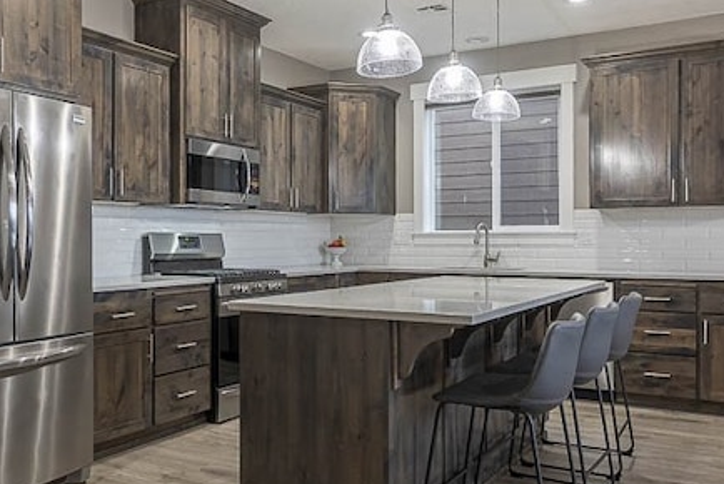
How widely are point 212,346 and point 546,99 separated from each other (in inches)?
140

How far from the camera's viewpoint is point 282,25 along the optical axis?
562cm

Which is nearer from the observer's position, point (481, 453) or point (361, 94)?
point (481, 453)

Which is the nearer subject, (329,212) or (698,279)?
(698,279)

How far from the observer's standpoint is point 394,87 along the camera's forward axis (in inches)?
269

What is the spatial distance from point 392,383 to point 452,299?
55cm

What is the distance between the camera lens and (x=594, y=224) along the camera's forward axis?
598 cm

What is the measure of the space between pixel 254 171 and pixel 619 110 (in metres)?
2.76

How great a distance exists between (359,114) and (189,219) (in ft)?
6.57

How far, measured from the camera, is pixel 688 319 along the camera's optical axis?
16.5 feet

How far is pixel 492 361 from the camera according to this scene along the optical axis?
12.1 feet

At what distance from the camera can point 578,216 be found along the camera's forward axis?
6.05 metres

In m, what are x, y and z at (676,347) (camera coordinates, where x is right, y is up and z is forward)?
(2.11, -0.72, 5.05)

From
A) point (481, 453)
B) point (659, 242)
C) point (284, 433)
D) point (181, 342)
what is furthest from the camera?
point (659, 242)

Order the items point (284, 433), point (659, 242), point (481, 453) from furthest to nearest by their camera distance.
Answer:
point (659, 242) > point (481, 453) > point (284, 433)

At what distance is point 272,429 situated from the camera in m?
2.73

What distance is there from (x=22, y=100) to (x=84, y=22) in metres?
1.55

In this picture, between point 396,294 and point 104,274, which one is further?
point 104,274

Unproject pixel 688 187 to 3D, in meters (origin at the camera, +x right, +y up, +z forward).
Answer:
(2.31, 0.39, 5.36)

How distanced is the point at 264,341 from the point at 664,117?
12.8ft

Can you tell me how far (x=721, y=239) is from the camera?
5547 mm

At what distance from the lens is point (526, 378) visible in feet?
10.00

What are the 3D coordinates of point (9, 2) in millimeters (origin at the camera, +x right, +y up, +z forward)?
(-1611, 1094, 3203)
